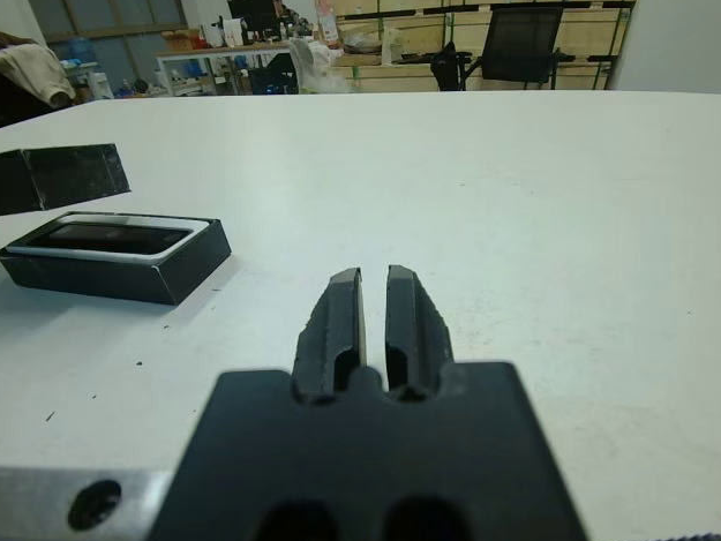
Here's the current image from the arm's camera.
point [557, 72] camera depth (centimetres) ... 219.1
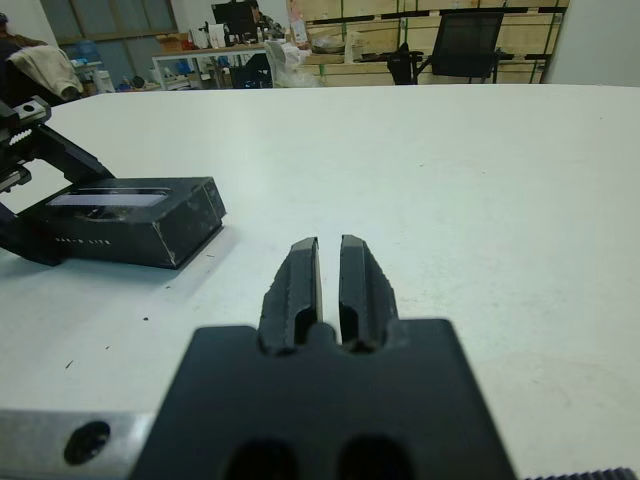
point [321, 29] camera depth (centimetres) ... 243.9
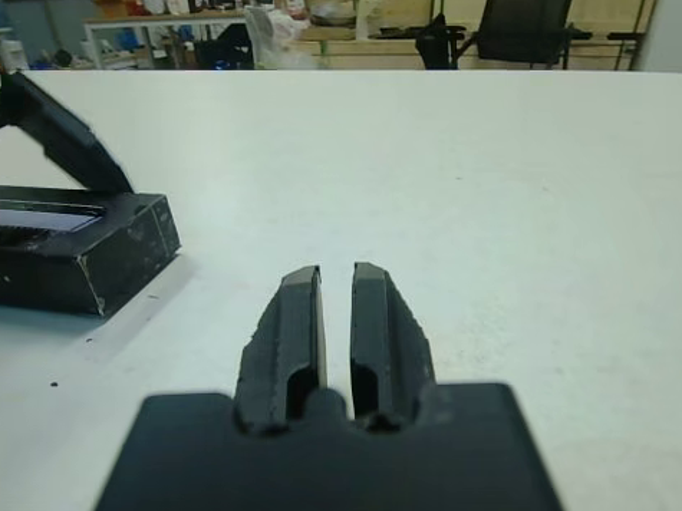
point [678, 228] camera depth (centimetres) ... 20.3
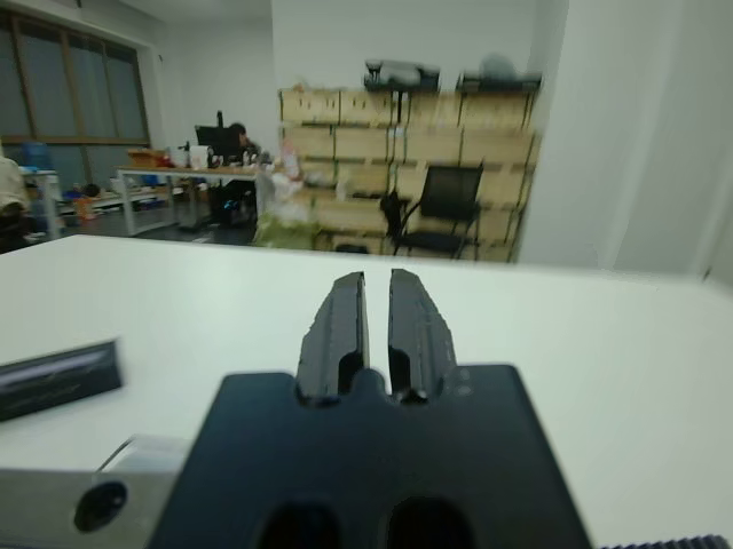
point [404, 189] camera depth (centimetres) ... 273.9
